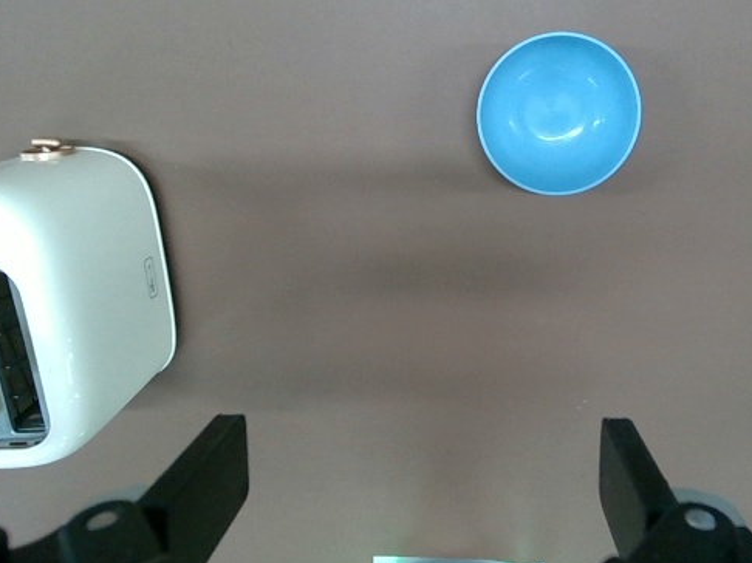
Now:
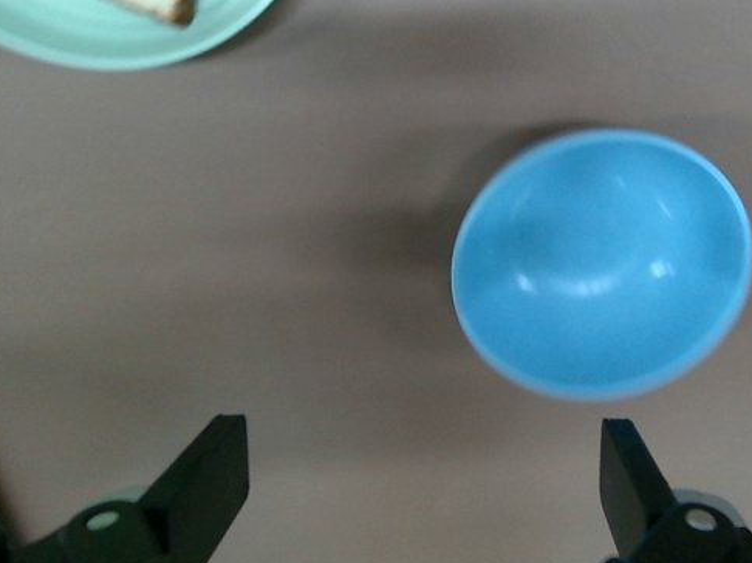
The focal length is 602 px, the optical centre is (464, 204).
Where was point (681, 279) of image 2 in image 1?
[605, 130]
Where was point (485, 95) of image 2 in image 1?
[500, 25]
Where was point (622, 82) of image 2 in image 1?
[576, 23]
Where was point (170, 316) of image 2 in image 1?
[304, 151]
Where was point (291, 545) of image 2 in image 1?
[352, 332]
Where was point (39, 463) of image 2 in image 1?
[203, 252]
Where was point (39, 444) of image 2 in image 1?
[206, 237]
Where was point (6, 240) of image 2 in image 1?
[220, 95]
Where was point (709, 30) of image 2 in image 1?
out of view
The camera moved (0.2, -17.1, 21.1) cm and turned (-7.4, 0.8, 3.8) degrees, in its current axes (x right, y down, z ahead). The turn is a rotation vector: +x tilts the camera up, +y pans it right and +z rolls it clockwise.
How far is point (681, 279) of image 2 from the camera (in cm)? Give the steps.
Same point in image 1: (605, 130)
Lens distortion: small
Corrected for the turn = (605, 130) rotated by (7.4, -0.8, -3.8) degrees = (592, 41)
Parallax in y = 41 - 279 = -238 px
Pixels from centre = 41 - 204 = -163 px
Depth = (focal length * move down - pixels from centre * move ahead) / parallax = (602 * (-17.1) - (-163) * 21.1) / (-238) = (-10294.2 - (-3439.3)) / (-238) = -6854.9 / (-238) = 28.8 cm
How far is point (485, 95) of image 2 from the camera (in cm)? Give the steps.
Same point in image 1: (500, 25)
Lens distortion: small
Corrected for the turn = (500, 25) rotated by (7.4, -0.8, -3.8) degrees = (478, -65)
Parallax in y = -65 - 95 = -160 px
Pixels from centre = -65 - 204 = -269 px
Depth = (focal length * move down - pixels from centre * move ahead) / parallax = (602 * (-17.1) - (-269) * 21.1) / (-160) = (-10294.2 - (-5675.9)) / (-160) = -4618.3 / (-160) = 28.9 cm
